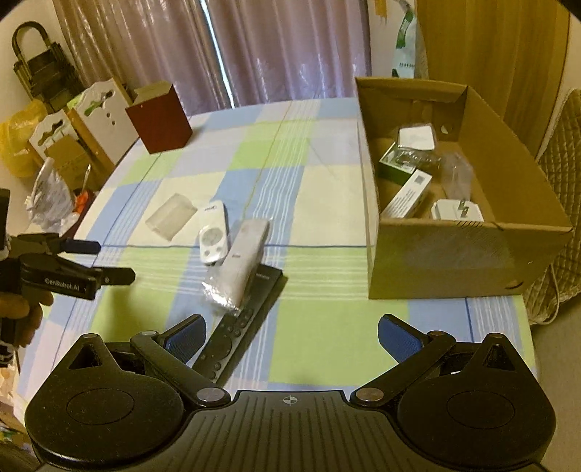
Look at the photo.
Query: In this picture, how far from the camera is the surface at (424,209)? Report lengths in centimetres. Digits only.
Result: 35.0
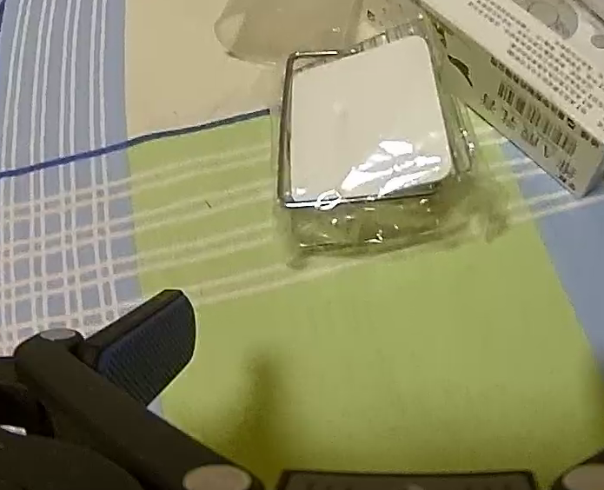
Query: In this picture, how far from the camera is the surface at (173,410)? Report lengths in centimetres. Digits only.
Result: 21.5
